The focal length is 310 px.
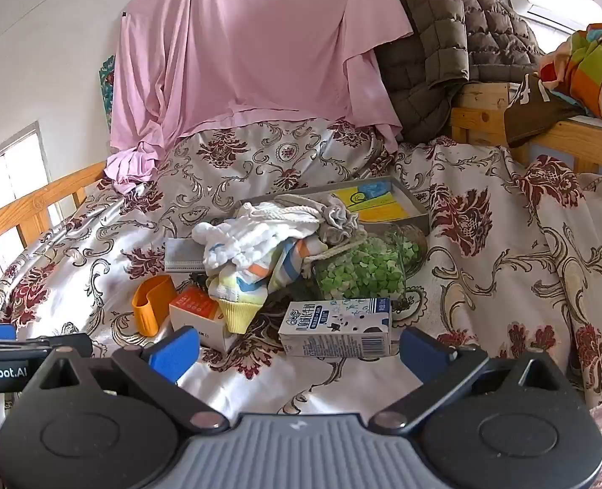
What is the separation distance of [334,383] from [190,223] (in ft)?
1.682

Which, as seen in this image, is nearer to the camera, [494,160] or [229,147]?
[494,160]

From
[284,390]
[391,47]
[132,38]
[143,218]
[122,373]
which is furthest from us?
[132,38]

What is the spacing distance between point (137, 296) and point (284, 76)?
3.420 ft

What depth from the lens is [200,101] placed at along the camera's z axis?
110.5 cm

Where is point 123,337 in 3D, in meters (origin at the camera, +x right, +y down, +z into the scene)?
(-0.219, 0.113, 0.329)

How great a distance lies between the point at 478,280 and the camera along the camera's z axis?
34.7 centimetres

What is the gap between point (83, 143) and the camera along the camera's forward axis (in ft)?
4.011

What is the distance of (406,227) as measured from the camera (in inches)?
15.69

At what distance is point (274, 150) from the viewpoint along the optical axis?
827 mm

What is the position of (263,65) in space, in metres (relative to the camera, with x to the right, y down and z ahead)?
(-0.146, -0.702, 1.077)

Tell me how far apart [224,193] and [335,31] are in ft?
2.756

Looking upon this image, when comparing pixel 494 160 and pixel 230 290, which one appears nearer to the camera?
pixel 230 290

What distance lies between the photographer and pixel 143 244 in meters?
0.575

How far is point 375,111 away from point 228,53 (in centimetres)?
63.9

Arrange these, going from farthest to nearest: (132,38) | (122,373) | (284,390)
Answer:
(132,38), (284,390), (122,373)

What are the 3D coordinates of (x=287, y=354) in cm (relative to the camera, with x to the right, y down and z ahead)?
(-1.4, 11.8, 32.2)

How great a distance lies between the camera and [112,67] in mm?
1075

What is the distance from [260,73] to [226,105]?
0.186m

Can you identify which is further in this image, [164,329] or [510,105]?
[510,105]

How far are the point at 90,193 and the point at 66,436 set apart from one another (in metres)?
0.958

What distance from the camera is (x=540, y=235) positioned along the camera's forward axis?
29.4 cm

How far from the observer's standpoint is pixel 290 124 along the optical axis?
2.996 ft
